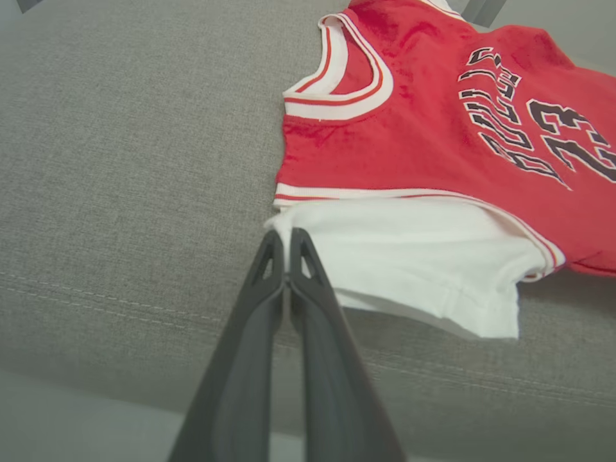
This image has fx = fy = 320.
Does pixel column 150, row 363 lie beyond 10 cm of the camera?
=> yes
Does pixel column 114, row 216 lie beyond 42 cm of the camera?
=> no
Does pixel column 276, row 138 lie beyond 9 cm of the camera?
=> yes
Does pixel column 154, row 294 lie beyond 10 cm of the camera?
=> yes
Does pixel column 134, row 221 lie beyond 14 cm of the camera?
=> yes
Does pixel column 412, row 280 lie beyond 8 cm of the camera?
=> yes
